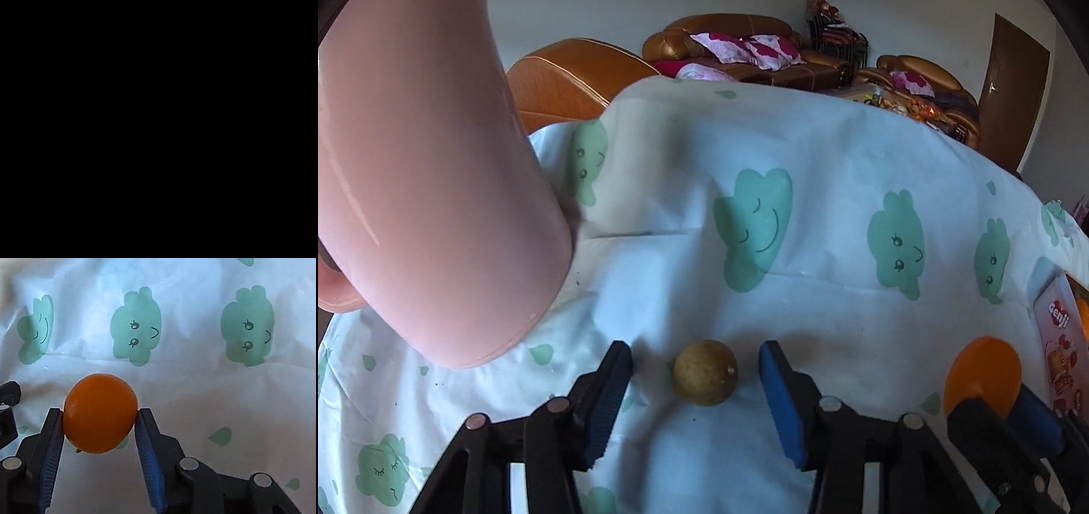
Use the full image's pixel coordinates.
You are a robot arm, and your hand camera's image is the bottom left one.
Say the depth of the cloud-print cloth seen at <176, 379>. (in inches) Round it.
Depth: 7 in.
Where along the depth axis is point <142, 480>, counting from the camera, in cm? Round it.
That's 14 cm.
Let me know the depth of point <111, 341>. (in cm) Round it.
The camera is 21 cm from point <111, 341>.
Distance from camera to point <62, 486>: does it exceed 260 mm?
no
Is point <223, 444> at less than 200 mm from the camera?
yes
